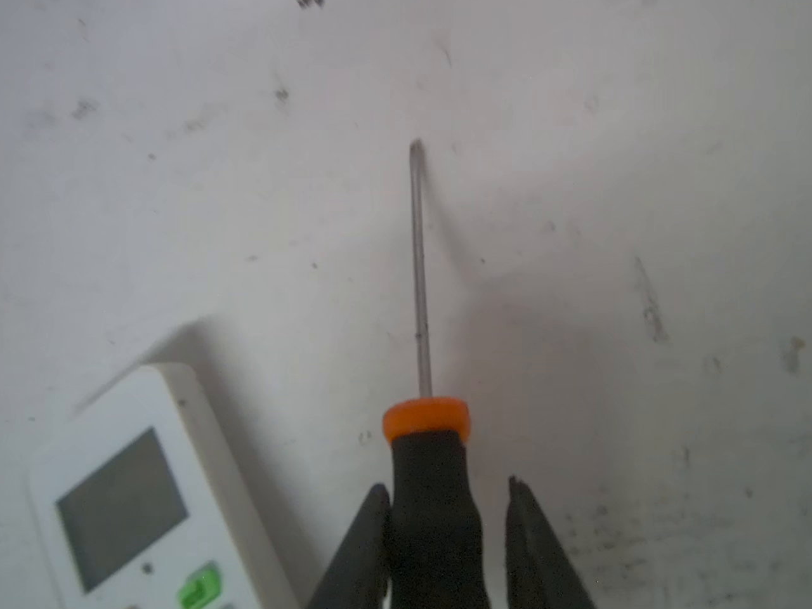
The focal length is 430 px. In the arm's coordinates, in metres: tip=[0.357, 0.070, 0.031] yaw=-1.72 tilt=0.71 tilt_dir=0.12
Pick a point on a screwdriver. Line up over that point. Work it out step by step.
Screwdriver: pixel (421, 269)
Spot straight below the gripper: (444, 505)
Offset right in the picture ≈ -0.011 m
Offset up in the picture ≈ 0.053 m
Picture right, in the arm's axes = (cos(yaw), sin(yaw)) = (cos(-1.72), sin(-1.72)) = (-0.149, -0.989)
Picture up, in the arm's axes = (-sin(yaw), cos(yaw)) = (0.989, -0.149)
Move = offset right × picture right + offset up × picture up = -0.011 × (-0.149, -0.989) + 0.053 × (0.989, -0.149) = (0.054, 0.003) m
Target = tip + move = (0.357, 0.070) + (0.054, 0.003) = (0.411, 0.073) m
Length of the move = √(0.054² + 0.003²) = 0.054 m
Lined up to begin with (within 0.02 m)? 0.054 ≥ 0.02, so no
